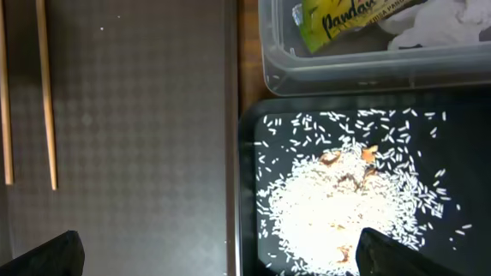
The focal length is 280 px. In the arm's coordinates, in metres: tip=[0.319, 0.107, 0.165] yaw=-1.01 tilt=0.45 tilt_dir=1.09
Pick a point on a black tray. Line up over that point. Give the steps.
Black tray: at (453, 151)
Spot straight below the gripper: (258, 181)
Offset right in the image ≈ 0.157 m
Offset up in the image ≈ 0.031 m
Image right, in the arm's axes = (cos(yaw), sin(yaw)) = (cos(-1.01), sin(-1.01)) = (0.532, -0.847)
Image up, in the arm's axes = (-sin(yaw), cos(yaw)) = (0.847, 0.532)
Move = offset right × image right + offset up × image up = 0.157 × (0.532, -0.847) + 0.031 × (0.847, 0.532) = (0.110, -0.116) m
New position = tip + move = (0.319, 0.107) + (0.110, -0.116) = (0.429, -0.009) m
Length of the move = √(0.110² + (-0.116)²) = 0.160 m
Already lined up (within 0.02 m)? 0.160 ≥ 0.02, so no
